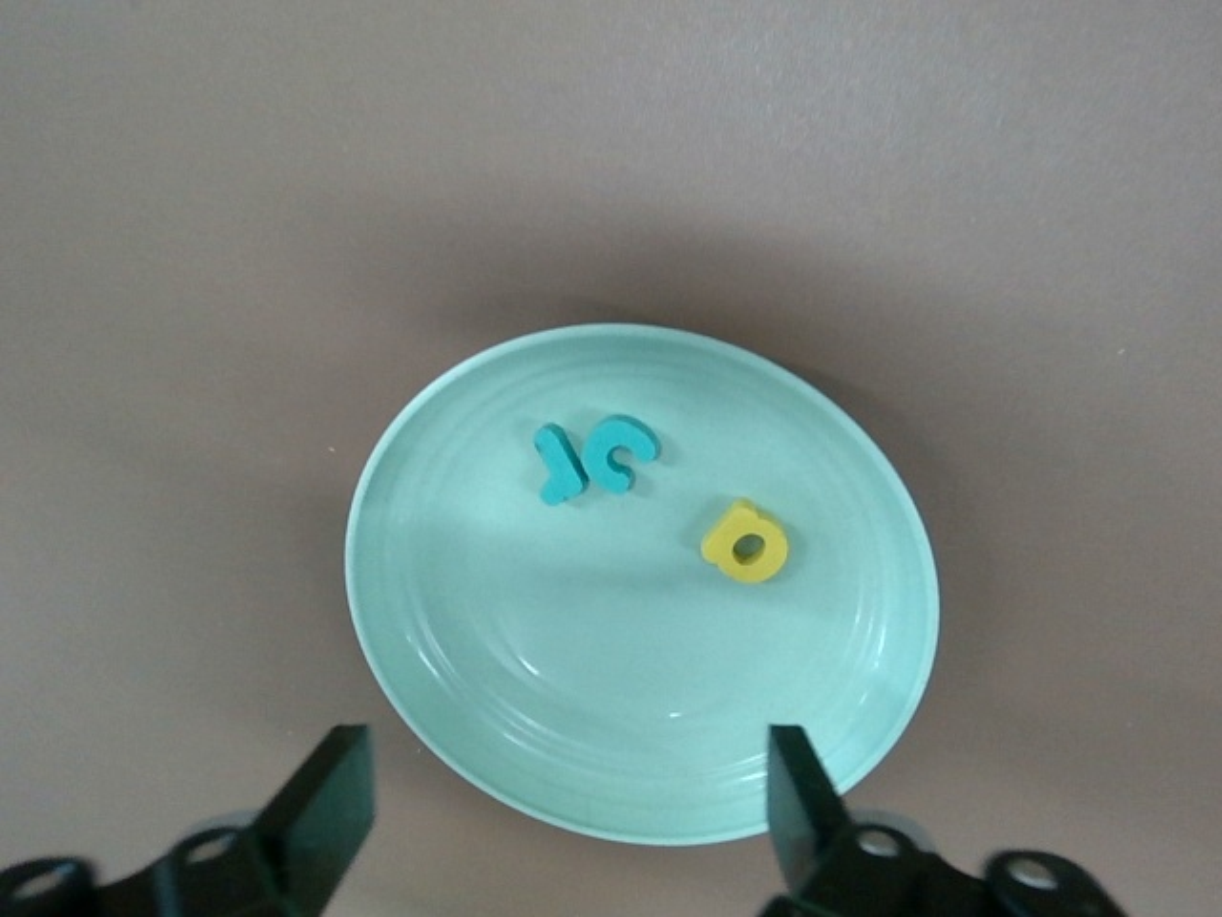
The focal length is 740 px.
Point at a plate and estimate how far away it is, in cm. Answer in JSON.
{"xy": [583, 667], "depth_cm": 28.2}
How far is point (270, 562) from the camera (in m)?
0.295
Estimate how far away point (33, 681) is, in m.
0.343
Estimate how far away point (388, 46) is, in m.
0.217
